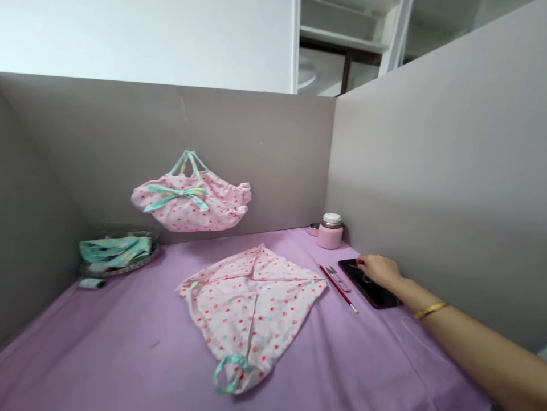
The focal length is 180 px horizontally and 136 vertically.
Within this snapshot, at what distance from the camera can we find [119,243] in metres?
0.521

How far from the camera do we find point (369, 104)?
47.4 centimetres

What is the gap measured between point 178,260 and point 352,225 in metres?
0.582

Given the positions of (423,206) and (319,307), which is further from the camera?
(423,206)

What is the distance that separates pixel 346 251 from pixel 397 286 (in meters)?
0.249

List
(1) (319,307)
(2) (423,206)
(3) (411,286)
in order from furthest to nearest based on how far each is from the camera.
(2) (423,206)
(1) (319,307)
(3) (411,286)

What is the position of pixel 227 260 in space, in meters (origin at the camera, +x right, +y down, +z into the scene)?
(-0.133, 0.218, 0.533)

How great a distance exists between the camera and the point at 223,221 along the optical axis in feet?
1.595

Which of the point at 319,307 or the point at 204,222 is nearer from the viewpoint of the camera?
the point at 319,307

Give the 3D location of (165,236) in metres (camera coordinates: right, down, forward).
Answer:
(-0.368, 0.142, 0.631)

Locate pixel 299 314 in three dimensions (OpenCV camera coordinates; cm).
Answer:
(5.2, 29.1, 35.2)

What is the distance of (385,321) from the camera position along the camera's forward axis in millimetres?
337

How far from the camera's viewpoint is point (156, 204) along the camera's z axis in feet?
1.471

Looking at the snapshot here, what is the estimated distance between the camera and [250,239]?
674 millimetres

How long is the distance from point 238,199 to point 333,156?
38.8 centimetres

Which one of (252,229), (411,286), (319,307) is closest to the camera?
(411,286)

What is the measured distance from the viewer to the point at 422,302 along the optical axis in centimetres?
28.0

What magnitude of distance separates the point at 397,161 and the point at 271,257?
51.9 centimetres

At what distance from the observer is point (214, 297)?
39.8cm

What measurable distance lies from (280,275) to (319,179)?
1.481 feet

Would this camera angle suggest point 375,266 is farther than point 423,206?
No

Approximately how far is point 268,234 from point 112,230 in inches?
19.95

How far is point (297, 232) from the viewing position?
0.706m
